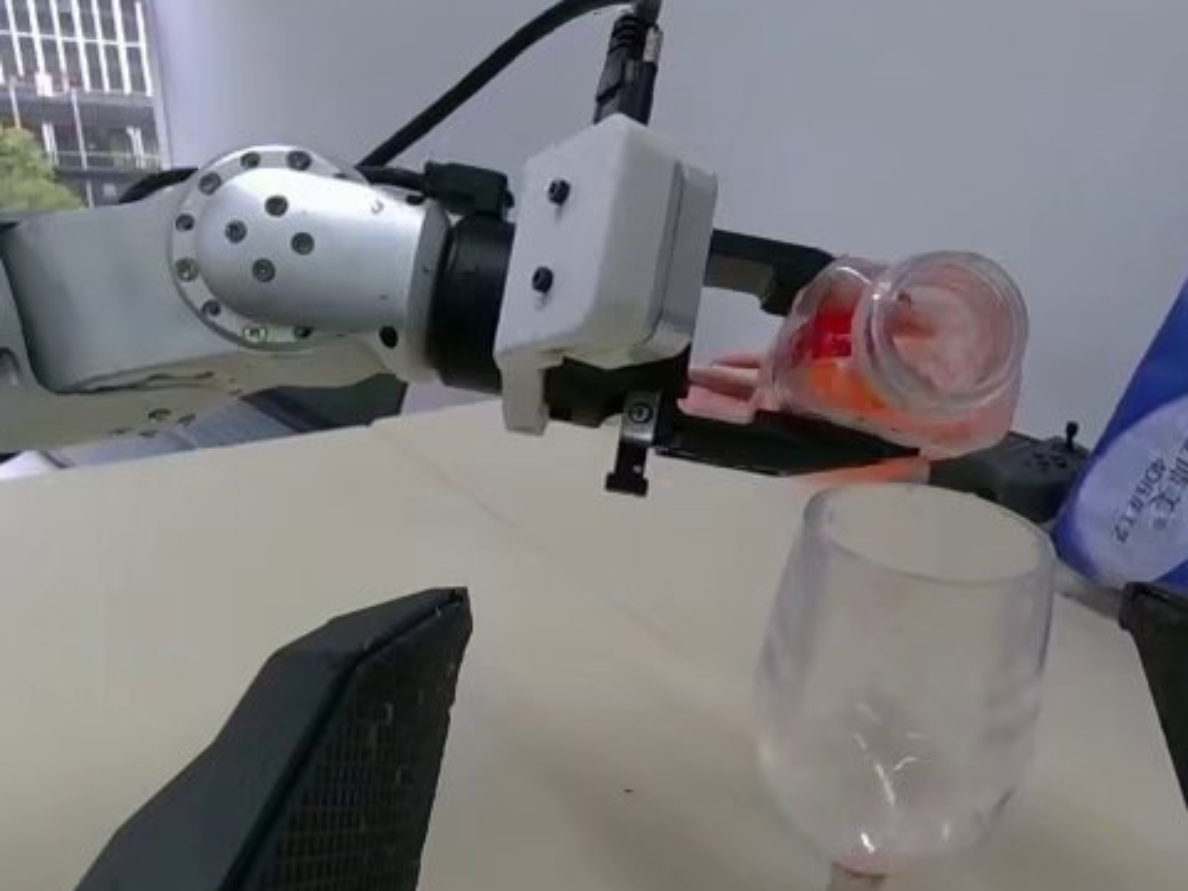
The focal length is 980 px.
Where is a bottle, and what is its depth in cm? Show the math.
Location: (902, 352)
Edges: (798, 303), (1019, 378)
Apparent size = √((1019 - 798)² + (378 - 303)²) = 233 px
True size ≈ 5.8 cm
Distance from the camera = focal length · true size / apparent size = 980 · 5.8 / 233 = 24.4 cm
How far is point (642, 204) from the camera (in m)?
0.193
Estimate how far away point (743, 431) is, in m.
0.262
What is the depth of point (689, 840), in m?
0.366
